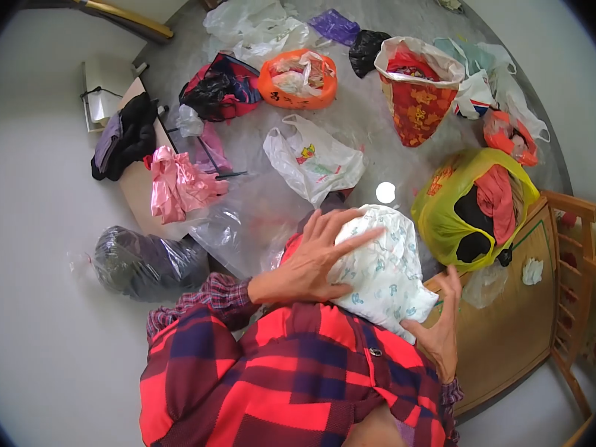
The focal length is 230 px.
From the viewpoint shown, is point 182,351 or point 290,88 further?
point 290,88

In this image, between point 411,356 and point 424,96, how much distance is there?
803 millimetres

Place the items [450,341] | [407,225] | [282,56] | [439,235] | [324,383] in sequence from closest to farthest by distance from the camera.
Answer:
[324,383] < [450,341] < [407,225] < [439,235] < [282,56]

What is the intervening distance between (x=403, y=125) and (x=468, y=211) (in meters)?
0.495

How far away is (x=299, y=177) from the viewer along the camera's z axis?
988mm

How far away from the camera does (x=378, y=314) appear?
297mm

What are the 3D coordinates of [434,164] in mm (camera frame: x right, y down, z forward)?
(721, -313, 1034)

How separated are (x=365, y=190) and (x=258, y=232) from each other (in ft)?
2.013

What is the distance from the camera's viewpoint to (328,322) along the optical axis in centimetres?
22.2

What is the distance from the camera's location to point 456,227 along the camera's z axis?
2.002 feet

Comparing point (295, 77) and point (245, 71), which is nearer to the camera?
point (295, 77)

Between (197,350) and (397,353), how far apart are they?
0.727ft

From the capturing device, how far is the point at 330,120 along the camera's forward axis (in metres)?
1.106

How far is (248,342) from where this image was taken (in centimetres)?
23.7

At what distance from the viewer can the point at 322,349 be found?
193 mm

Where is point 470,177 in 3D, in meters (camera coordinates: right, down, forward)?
(0.601, -0.163, 0.627)

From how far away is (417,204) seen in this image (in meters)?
1.046

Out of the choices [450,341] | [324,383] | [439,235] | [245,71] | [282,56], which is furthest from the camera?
[245,71]

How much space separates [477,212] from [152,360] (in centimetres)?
93.1

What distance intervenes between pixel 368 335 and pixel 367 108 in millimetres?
1117

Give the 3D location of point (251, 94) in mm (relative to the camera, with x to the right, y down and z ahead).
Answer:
(-246, -700, 1091)

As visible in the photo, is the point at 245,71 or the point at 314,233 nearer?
the point at 314,233

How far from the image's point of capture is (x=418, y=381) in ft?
0.588
